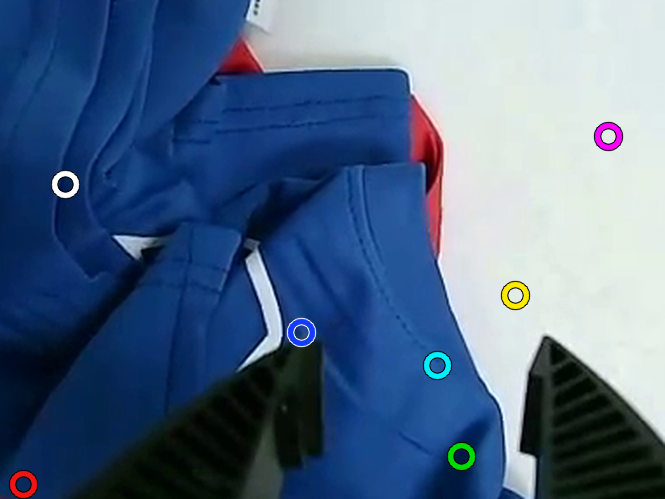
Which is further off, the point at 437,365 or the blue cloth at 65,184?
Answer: The point at 437,365
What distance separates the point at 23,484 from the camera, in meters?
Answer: 0.192 m
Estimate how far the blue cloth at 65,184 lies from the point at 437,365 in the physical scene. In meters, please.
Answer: 0.110 m
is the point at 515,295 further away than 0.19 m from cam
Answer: Yes
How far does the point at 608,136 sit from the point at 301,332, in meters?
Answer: 0.109 m
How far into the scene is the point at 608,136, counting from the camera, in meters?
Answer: 0.237 m
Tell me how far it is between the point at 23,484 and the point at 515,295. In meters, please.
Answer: 0.145 m
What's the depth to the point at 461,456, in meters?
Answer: 0.225 m
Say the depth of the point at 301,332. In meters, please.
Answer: 0.221 m
